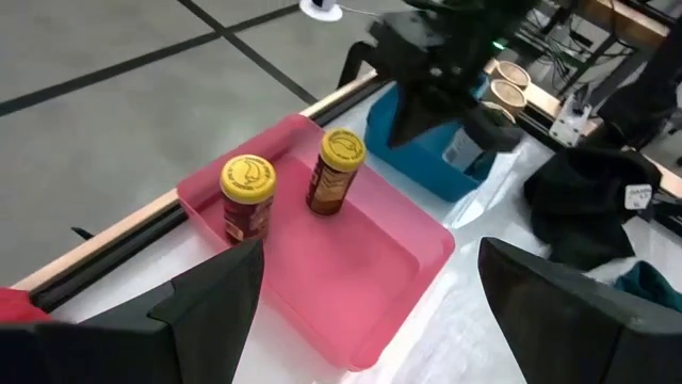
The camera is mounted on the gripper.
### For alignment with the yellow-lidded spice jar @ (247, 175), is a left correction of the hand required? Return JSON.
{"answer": true}

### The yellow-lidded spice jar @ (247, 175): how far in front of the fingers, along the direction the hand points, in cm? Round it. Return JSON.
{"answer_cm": 20}

